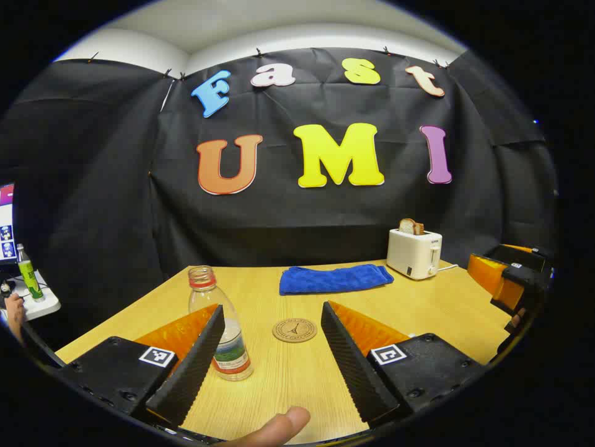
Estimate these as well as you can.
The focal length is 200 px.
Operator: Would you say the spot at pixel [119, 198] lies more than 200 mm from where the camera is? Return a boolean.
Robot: true
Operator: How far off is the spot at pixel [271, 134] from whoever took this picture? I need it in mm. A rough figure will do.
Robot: about 714 mm
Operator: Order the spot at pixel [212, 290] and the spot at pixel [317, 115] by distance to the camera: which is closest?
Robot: the spot at pixel [212, 290]
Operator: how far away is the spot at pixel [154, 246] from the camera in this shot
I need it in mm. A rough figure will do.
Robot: about 704 mm
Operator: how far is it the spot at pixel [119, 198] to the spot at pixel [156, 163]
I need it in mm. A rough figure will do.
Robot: about 254 mm
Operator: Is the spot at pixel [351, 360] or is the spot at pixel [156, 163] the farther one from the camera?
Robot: the spot at pixel [156, 163]
